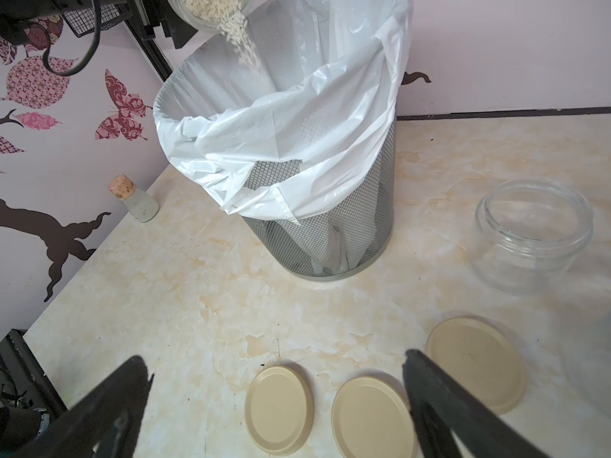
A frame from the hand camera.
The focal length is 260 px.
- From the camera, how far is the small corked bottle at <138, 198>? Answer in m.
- 0.600 meters
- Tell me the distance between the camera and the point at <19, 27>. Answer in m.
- 0.190 meters
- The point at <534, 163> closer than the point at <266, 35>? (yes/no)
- no
